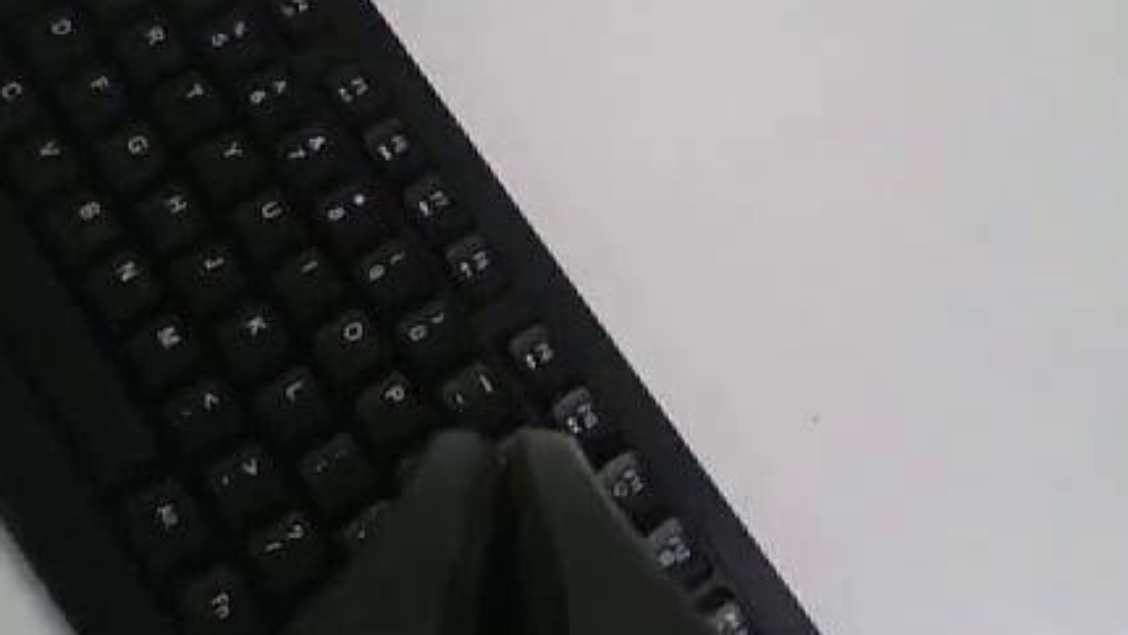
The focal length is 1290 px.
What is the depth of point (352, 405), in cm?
31.3
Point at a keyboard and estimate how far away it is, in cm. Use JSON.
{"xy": [179, 245], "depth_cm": 32.2}
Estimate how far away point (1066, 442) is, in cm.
35.9
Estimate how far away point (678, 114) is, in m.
0.37
